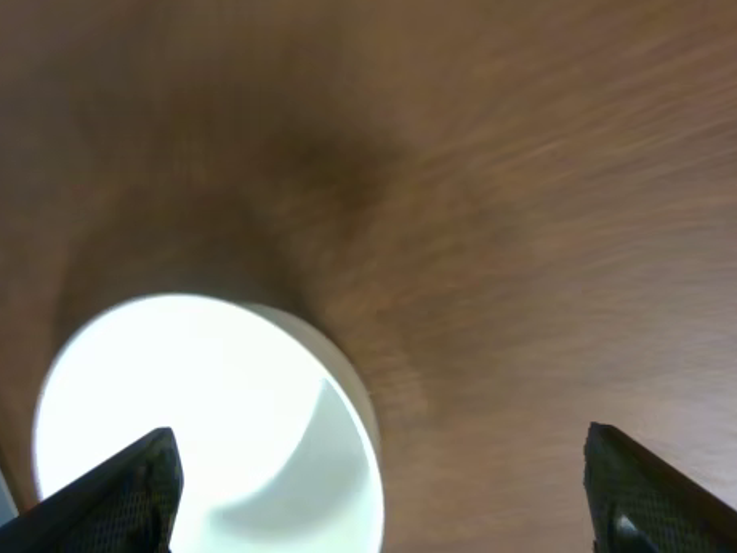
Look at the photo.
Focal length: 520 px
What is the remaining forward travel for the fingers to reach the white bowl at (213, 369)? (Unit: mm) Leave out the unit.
96

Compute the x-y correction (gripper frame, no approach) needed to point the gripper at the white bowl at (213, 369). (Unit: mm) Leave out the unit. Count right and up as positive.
-63, -51

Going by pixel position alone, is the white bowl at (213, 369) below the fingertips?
no

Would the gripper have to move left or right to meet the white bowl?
left

